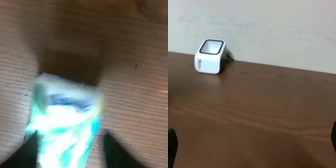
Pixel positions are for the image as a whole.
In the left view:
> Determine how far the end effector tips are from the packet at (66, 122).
0.6 in
